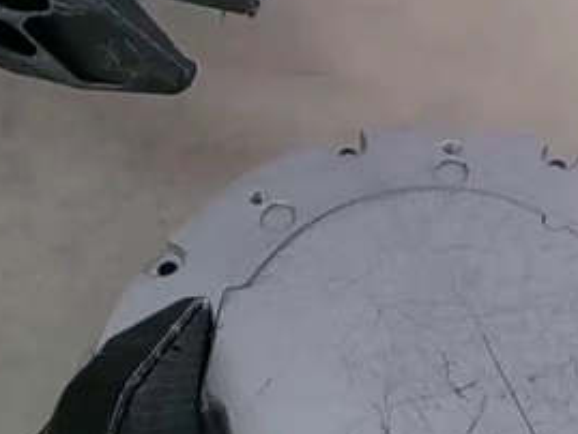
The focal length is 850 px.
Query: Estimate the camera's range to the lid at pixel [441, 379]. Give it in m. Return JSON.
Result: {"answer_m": 0.09}
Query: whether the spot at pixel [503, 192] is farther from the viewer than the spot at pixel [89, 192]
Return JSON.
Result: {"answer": false}
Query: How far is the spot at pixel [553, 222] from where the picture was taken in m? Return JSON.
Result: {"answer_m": 0.11}
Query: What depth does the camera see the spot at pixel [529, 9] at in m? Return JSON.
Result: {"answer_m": 0.18}
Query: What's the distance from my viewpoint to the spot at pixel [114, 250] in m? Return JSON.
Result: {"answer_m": 0.15}
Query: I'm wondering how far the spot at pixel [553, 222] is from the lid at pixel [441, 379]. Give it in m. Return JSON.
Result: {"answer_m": 0.03}
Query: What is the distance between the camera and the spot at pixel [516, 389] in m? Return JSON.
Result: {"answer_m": 0.09}
